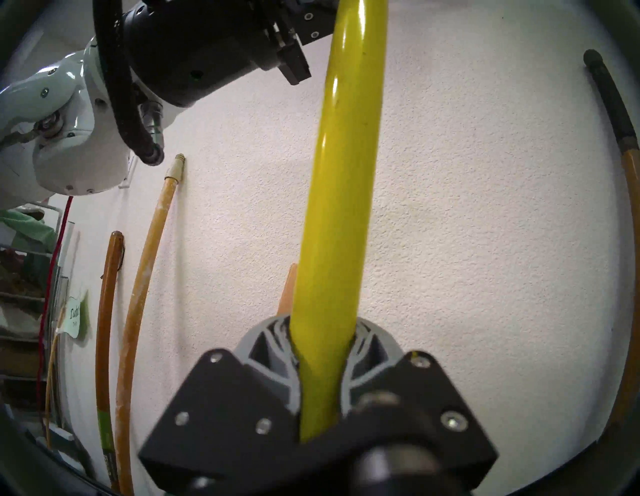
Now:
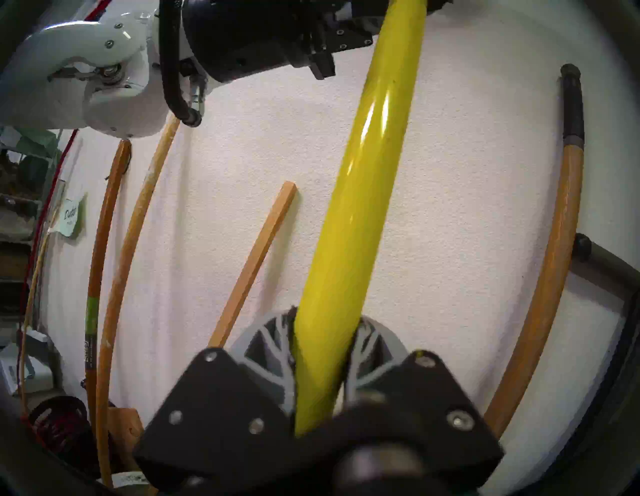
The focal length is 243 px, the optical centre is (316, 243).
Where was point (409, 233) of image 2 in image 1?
[469, 307]
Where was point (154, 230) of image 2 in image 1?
[155, 333]
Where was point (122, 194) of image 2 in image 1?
[120, 291]
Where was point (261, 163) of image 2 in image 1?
[261, 243]
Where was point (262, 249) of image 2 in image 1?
hidden
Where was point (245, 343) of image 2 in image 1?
on the gripper
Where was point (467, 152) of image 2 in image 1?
[518, 184]
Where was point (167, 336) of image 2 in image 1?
hidden
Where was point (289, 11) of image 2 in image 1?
moved
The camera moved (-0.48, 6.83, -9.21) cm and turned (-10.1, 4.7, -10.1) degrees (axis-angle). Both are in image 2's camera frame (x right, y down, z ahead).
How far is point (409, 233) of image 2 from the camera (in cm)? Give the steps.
Same point in image 1: (469, 307)
Lens distortion: too large to triangulate
Depth by eye ≈ 38.0 cm
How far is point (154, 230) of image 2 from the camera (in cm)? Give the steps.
Same point in image 1: (155, 333)
Lens distortion: too large to triangulate
Depth by eye ≈ 52.8 cm
